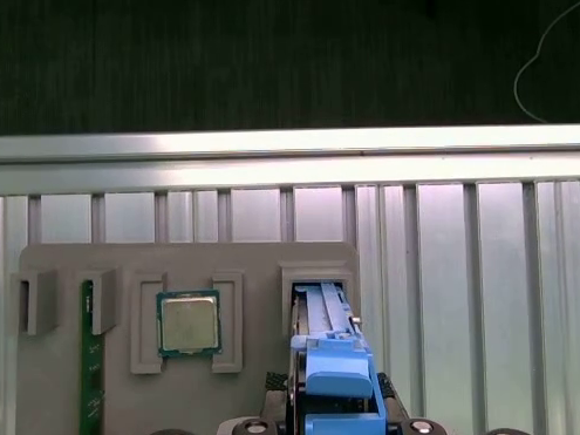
Do you know how wide the processor chip is? No need to be exact. Reply in plain English. The real-world width of the processor chip is close to 4 cm.
